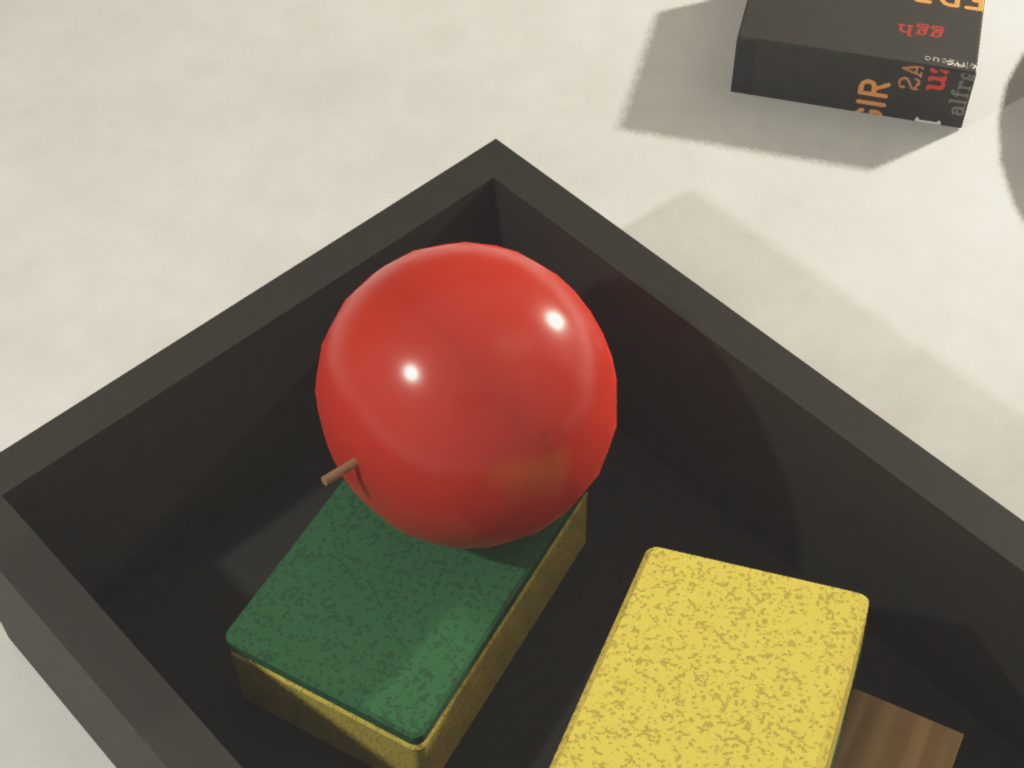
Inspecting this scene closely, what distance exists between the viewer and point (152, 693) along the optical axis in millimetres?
374

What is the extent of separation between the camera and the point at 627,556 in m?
0.482

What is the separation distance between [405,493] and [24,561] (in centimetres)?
9.8

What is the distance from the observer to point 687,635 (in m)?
0.385

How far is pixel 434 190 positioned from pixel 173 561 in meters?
0.140

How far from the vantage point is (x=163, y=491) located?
460 millimetres

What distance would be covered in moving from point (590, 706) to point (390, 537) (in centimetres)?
10.0

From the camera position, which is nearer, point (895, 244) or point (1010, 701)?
point (1010, 701)

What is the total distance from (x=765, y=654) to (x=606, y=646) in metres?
0.038

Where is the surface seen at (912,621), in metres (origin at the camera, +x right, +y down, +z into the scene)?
(0.113, 0.067, 0.443)

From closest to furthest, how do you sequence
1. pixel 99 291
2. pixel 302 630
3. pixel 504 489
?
pixel 504 489 → pixel 302 630 → pixel 99 291

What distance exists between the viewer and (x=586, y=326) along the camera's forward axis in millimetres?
405

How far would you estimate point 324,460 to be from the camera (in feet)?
1.662

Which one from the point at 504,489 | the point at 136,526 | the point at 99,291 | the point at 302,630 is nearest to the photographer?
the point at 504,489

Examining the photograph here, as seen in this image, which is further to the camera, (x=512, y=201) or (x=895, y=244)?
(x=895, y=244)

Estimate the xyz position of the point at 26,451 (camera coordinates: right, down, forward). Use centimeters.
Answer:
(-13.0, 1.8, 42.0)

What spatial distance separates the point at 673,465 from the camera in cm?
49.9

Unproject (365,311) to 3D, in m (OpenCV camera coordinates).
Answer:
(-0.037, -0.019, 0.400)

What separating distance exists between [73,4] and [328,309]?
276 millimetres

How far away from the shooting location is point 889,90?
23.68 inches

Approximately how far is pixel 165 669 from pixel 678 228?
24.4 cm

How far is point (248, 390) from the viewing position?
46.0 centimetres

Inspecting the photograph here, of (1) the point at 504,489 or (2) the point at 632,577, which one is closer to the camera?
(1) the point at 504,489
